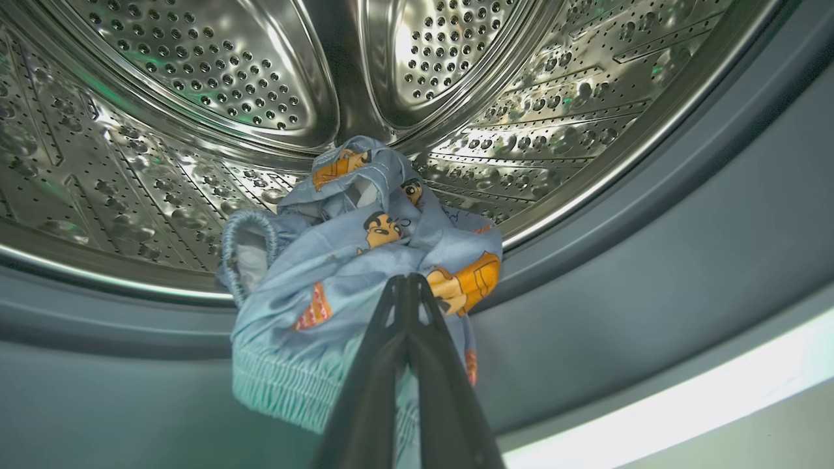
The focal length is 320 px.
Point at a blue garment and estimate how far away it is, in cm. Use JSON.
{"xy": [363, 228], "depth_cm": 16.2}
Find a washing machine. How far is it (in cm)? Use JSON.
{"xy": [606, 121], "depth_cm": 27.7}
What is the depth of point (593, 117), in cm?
28.8
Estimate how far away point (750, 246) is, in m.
0.10
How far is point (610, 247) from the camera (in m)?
0.14
